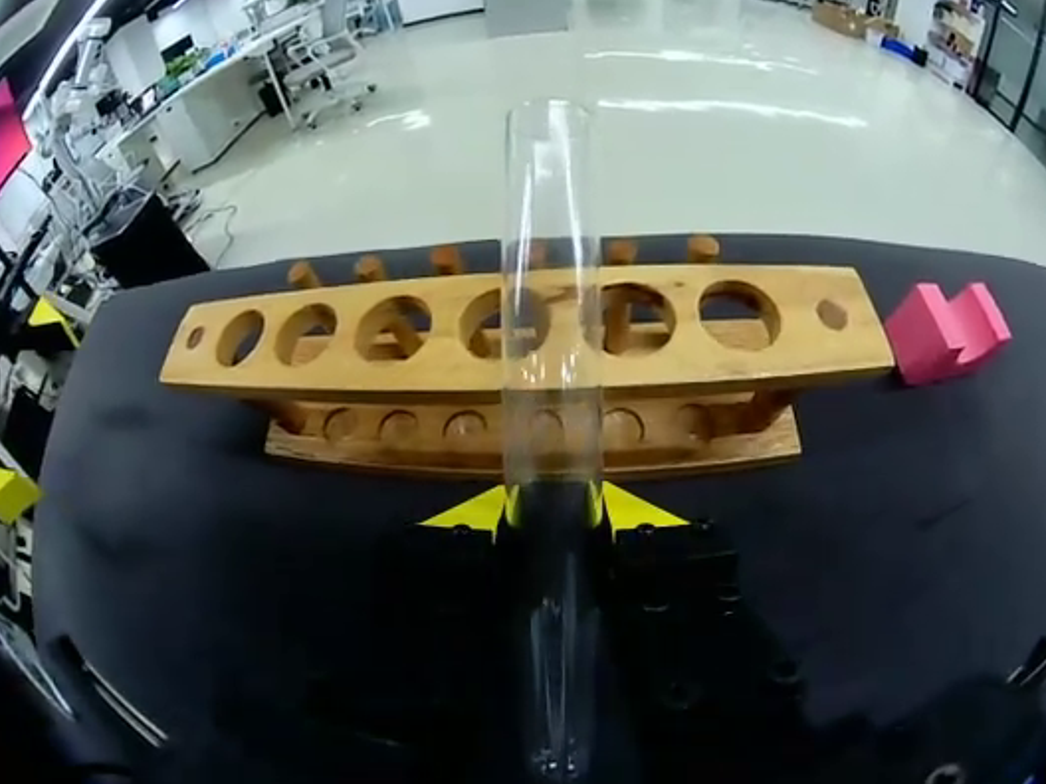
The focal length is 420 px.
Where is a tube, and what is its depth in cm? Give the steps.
Pixel: (549, 309)
Edge pixels: (504, 445), (601, 445)
Size in the image = 601 - 504 = 97 px
Physical size ≈ 2.2 cm
Depth = focal length * physical size / size in the image = 420 * 2.2 / 97 = 9.5 cm
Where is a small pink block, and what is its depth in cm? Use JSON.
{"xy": [924, 349], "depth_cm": 15.5}
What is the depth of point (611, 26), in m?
2.822
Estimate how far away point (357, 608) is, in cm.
12.6
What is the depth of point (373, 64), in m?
2.793
